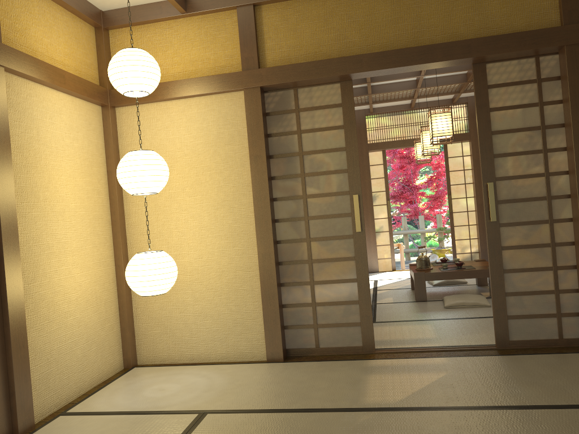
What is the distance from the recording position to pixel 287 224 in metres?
4.21

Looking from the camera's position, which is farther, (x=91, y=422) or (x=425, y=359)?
(x=425, y=359)

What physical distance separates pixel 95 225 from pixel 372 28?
269cm

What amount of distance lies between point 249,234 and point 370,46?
178cm

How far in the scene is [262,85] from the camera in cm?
402

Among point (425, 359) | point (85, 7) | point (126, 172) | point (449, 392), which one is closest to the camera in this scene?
point (449, 392)

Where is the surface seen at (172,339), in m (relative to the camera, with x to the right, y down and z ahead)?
(-0.99, 1.04, 4.27)

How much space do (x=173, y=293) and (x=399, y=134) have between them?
6.10 metres

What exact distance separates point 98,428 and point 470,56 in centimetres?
357

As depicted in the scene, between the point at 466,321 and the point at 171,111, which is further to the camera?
the point at 466,321

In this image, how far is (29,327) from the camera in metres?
3.18

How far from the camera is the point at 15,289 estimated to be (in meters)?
3.02

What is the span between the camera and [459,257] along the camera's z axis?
29.8ft

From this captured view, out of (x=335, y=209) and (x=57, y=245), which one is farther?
(x=335, y=209)

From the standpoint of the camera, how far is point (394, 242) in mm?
15306

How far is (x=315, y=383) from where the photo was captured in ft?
11.2

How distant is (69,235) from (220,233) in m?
1.15

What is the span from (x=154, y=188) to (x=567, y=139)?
10.0 feet

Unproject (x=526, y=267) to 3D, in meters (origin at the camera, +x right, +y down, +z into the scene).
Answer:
(1.83, 0.39, 3.88)

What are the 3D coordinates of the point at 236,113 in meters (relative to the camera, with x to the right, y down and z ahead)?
(-0.44, -0.86, 4.14)

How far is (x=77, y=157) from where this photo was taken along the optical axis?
385 cm

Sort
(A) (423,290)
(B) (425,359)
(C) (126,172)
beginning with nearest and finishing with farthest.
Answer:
(C) (126,172) → (B) (425,359) → (A) (423,290)

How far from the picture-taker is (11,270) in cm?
300
